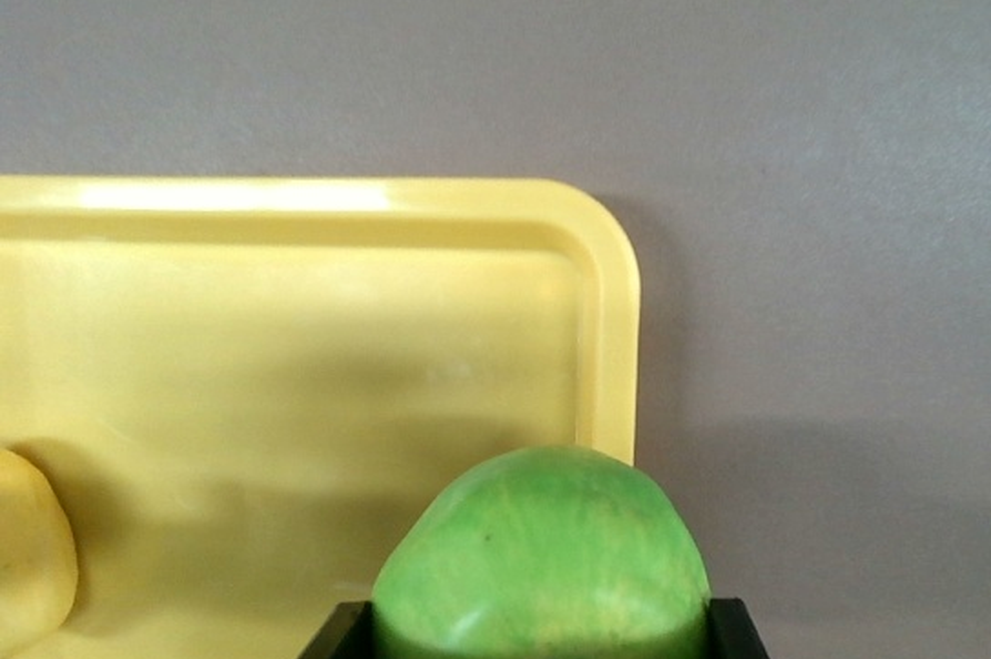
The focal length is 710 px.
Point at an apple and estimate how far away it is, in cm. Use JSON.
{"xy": [540, 601], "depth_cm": 12.9}
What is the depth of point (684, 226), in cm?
25.9
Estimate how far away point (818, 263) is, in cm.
25.3
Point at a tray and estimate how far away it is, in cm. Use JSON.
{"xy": [252, 368], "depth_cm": 29.0}
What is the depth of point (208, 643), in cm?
31.6
